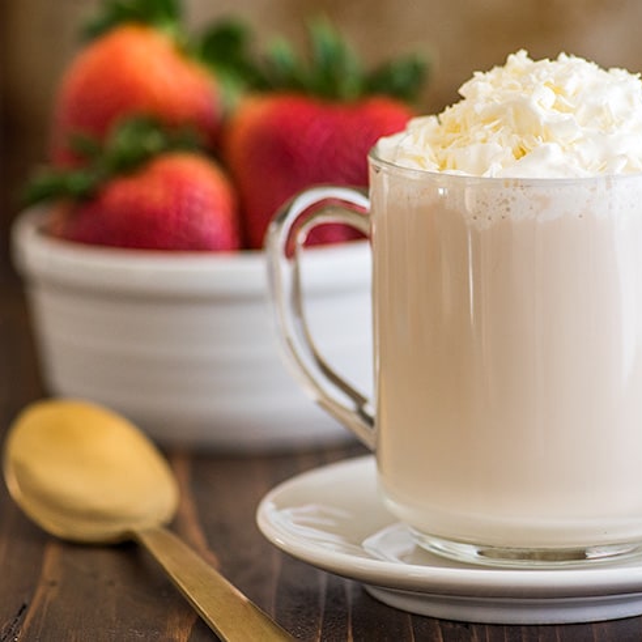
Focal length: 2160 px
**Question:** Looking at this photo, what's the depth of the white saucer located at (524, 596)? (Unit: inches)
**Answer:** 20.4in

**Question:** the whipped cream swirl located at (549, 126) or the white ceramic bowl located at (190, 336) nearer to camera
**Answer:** the whipped cream swirl

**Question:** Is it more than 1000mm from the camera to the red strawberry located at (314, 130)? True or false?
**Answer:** false

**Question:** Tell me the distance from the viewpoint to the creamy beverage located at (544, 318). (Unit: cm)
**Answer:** 52.6cm

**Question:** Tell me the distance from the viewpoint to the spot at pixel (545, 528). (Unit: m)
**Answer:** 0.532m

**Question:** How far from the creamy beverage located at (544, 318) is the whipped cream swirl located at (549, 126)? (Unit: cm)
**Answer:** 4.7cm

